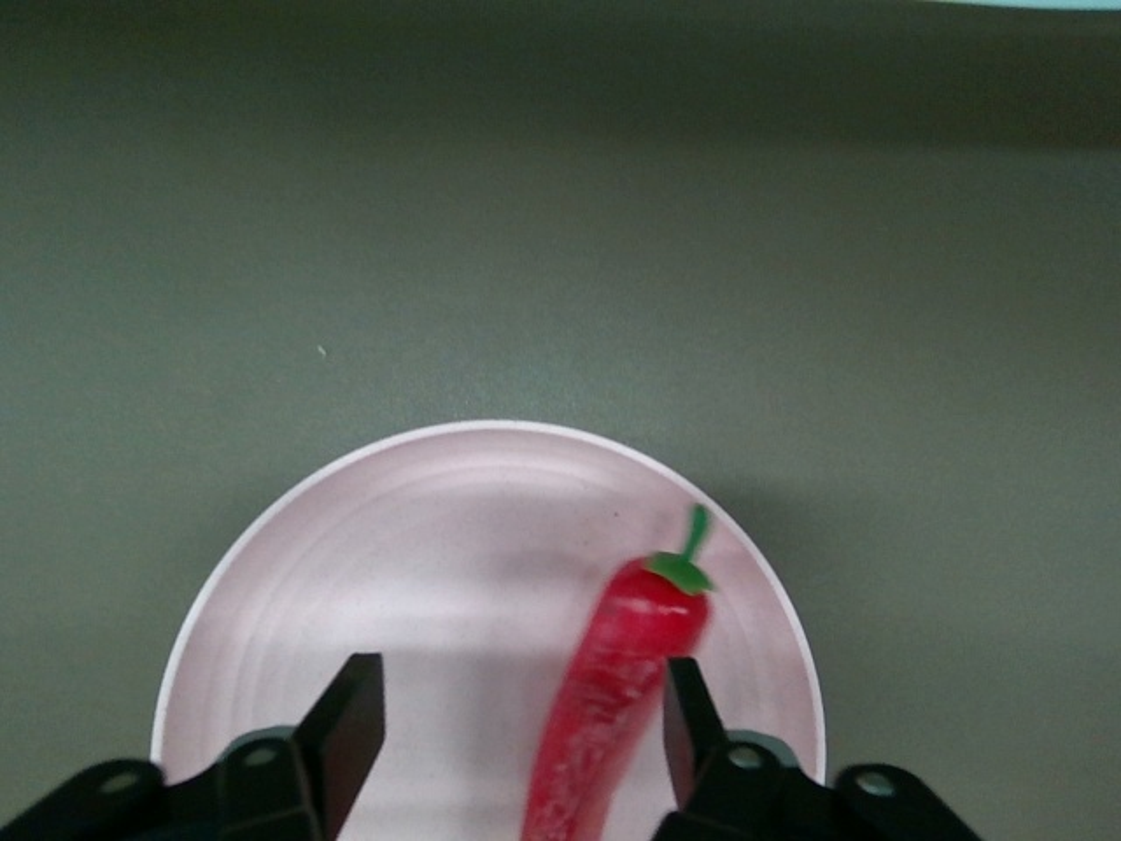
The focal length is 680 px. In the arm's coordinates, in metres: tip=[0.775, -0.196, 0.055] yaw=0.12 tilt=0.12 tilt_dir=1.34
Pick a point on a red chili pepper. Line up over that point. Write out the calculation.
Red chili pepper: pixel (627, 675)
Spot straight below the gripper: (527, 624)
Offset right in the picture ≈ 0.031 m
Offset up in the picture ≈ -0.013 m
Picture right, in the arm's axes = (cos(yaw), sin(yaw)) = (cos(0.12), sin(0.12)) = (0.993, 0.120)
Picture up, in the arm's axes = (-sin(yaw), cos(yaw)) = (-0.120, 0.993)
Move = offset right * picture right + offset up * picture up = 0.031 * (0.993, 0.120) + (-0.013) * (-0.120, 0.993) = (0.032, -0.009) m
Goal = tip + move = (0.775, -0.196) + (0.032, -0.009) = (0.807, -0.205) m
Distance to move = sqrt(0.032^2 + (-0.009)^2) = 0.033 m
Lined up to begin with (within 0.02 m)? 0.033 >= 0.02, so no
